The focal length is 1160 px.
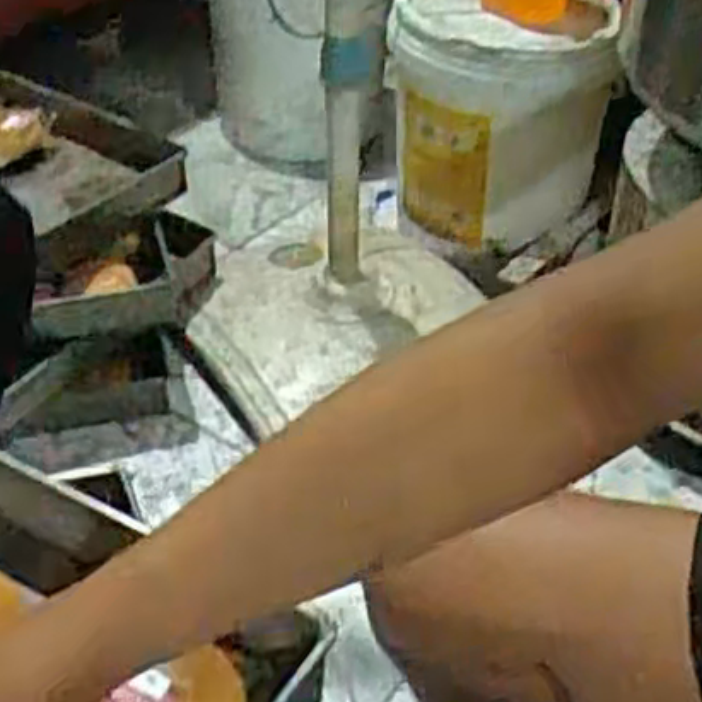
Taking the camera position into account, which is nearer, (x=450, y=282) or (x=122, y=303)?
(x=122, y=303)

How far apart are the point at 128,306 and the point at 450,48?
21.50 inches

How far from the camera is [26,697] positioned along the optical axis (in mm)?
444

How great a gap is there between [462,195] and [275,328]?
1.178 ft

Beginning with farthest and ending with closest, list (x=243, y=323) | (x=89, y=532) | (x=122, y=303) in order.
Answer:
(x=243, y=323), (x=122, y=303), (x=89, y=532)

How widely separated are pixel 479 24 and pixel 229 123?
614 millimetres

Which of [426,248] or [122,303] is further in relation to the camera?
[426,248]

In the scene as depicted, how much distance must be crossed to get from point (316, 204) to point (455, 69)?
442 millimetres

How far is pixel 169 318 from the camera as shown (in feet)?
4.696

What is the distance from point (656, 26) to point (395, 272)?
581 mm

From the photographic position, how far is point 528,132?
1.601 metres

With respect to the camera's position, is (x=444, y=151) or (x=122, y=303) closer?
(x=122, y=303)

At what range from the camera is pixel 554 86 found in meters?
1.549

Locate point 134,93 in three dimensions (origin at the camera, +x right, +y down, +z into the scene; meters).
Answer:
(-0.407, -0.485, 2.177)

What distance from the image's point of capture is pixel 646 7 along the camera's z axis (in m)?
1.190

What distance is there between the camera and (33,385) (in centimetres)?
138.4

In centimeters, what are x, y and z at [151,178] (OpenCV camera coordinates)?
(-25.4, -22.0, 148.3)

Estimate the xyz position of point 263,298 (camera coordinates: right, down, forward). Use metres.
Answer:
(-0.115, -0.072, 1.558)

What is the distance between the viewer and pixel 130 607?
440mm

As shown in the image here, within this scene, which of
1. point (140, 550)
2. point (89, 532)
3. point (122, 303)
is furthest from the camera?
point (122, 303)

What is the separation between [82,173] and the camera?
1.549 m

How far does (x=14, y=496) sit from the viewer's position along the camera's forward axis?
699 mm

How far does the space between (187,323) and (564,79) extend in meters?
0.607
